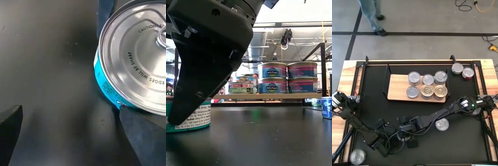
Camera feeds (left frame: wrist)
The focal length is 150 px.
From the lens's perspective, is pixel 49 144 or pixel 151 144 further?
pixel 49 144

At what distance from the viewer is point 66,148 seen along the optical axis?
0.384 feet

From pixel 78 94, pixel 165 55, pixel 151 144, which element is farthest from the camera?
pixel 78 94

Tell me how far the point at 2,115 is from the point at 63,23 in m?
0.108

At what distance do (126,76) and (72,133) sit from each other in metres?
0.060

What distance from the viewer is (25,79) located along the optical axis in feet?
0.431

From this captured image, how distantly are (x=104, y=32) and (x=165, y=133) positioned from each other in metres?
0.070

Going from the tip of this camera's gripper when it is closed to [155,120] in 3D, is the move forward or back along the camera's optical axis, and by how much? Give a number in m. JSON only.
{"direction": "back", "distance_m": 0.025}

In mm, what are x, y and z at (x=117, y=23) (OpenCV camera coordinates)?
(23, -41, 107)

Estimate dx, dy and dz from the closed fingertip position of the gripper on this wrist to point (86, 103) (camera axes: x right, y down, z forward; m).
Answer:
(0.010, -0.003, 0.018)

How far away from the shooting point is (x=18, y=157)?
11.2 cm

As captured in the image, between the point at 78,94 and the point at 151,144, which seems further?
the point at 78,94

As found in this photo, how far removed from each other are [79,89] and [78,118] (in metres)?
0.025

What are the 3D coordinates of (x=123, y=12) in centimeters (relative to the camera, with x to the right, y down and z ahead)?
(2.7, -4.8, 10.7)

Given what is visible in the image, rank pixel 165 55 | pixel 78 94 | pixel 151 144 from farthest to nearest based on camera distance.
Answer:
pixel 78 94
pixel 165 55
pixel 151 144

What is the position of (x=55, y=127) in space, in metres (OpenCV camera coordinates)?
(-0.022, 0.036, 0.121)

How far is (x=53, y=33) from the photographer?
145 mm

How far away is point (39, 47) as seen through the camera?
0.461 feet

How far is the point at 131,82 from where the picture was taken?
0.102m

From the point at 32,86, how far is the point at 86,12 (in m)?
0.090

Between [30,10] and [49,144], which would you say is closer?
[49,144]

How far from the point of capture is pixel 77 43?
0.142 meters

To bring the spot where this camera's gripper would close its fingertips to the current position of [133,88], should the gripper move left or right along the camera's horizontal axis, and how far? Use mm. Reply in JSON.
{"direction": "right", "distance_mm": 39}

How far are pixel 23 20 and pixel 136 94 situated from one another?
0.129m

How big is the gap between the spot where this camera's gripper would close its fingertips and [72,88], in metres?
0.027

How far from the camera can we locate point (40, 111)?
12.4 centimetres

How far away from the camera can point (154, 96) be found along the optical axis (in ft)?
0.325
